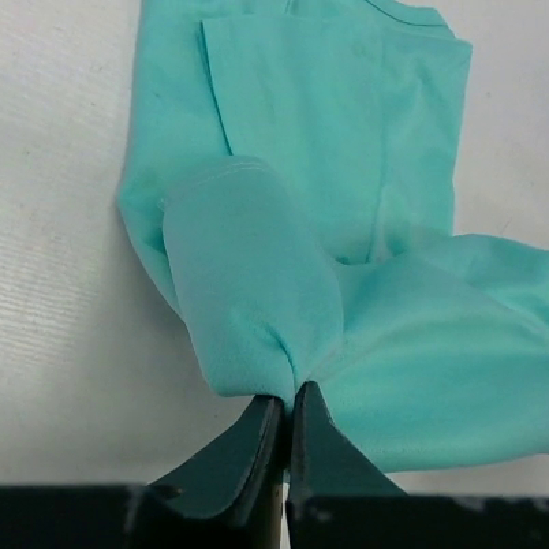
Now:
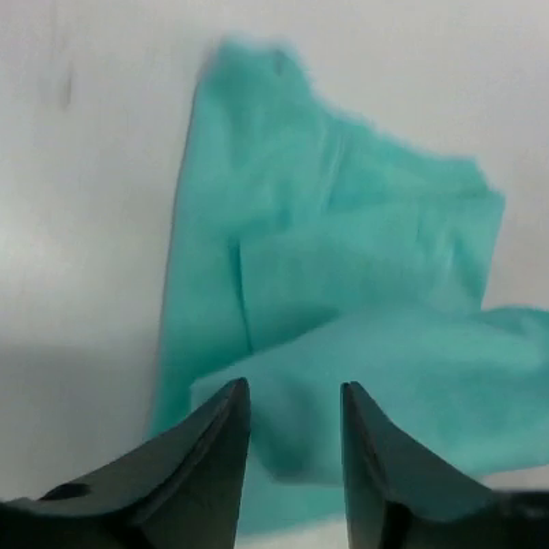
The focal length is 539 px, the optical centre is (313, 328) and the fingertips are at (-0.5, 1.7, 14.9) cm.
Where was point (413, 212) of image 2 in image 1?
[376, 35]
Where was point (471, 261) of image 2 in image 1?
[441, 93]
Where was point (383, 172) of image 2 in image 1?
out of view
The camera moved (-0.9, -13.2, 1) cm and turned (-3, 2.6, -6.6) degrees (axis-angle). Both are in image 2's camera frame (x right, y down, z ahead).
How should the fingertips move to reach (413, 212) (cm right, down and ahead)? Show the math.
In image 1: (376, 35)
Lens distortion: small
Corrected for the turn = (376, 35) rotated by (3, -2.6, 6.6) degrees = (389, 7)
Disparity in y = 7 - 212 = -205 px
Pixels from centre = 7 - 328 = -321 px
Depth = (focal length * move down - pixels from centre * move ahead) / disparity = (539 * (-13.2) - (-321) * 1) / (-205) = (-7114.8 - (-321)) / (-205) = -6793.8 / (-205) = 33.1 cm
Right of the camera = (x - centre x) * depth / focal length = (413 - 313) * 33.1 / 539 = 6.1 cm
Down from the camera = (y - centre y) * depth / focal length = (212 - 328) * 33.1 / 539 = -7.1 cm
Offset = (right, down, depth) - fingertips = (6.1, -7.1, 33.1) - (-0.5, 1.7, 14.9) = (6.6, -8.8, 18.2) cm
Is that point where the fingertips would close? no
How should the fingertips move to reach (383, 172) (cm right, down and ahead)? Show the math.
In image 1: out of view, so can't triangulate
Depth ~ 31.7 cm
Right of the camera = (x - centre x) * depth / focal length = (383 - 313) * 31.7 / 539 = 4.1 cm
Down from the camera = (y - centre y) * depth / focal length = (172 - 328) * 31.7 / 539 = -9.2 cm
Offset = (right, down, depth) - fingertips = (4.1, -9.2, 31.7) - (-0.5, 1.7, 14.9) = (4.6, -10.9, 16.8) cm
Is that point where the fingertips would close? no
